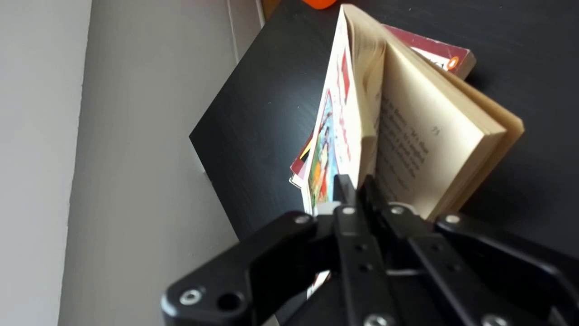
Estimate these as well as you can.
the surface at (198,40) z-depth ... 91.0 cm
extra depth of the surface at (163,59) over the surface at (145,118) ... 10.7 cm
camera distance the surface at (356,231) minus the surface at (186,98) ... -67.6 cm
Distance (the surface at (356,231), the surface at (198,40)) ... 92.1 cm
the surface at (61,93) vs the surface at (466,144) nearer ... the surface at (466,144)
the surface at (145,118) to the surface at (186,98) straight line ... 13.9 cm
